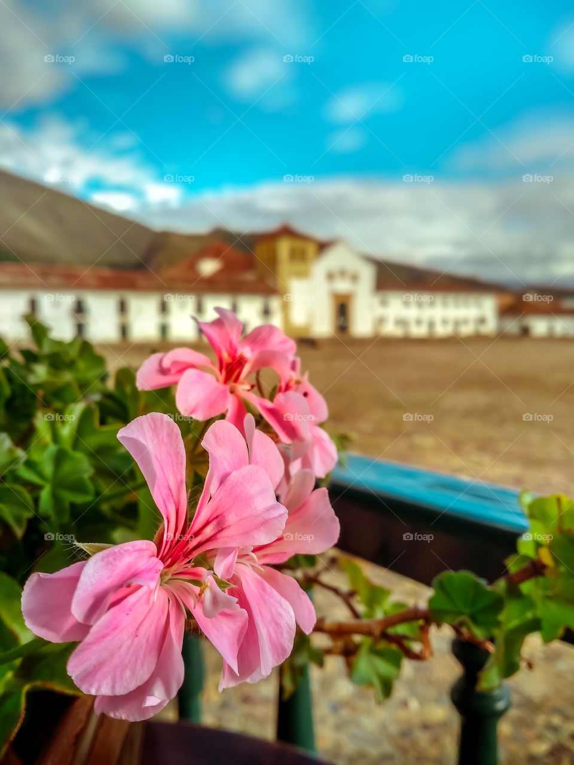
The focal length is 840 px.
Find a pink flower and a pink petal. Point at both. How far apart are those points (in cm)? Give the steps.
Pink flower: pixel (155, 581), depth ≈ 16.6 cm
Pink petal: pixel (161, 465), depth ≈ 17.1 cm
Difference across the image ≈ 2.2 cm
Depth difference = 17.1 - 16.6 = 0.5 cm
Straight-line distance = √(difference across the image² + depth difference²) = √(2.2² + 0.5²) = 2.3 cm
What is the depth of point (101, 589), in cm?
15.9
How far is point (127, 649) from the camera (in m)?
0.162
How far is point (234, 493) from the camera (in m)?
0.174
